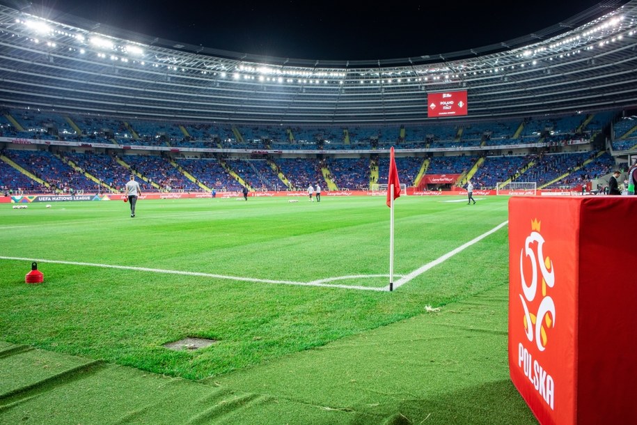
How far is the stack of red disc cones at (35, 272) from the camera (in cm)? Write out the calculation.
Opposite edges: (34, 261), (34, 283)
Real size ≈ 31.5 cm
Size in the image = 283 - 261 = 22 px
Focal length ≈ 420 px
Depth = focal length · real size / size in the image = 420 · 31.5 / 22 = 601.4 cm
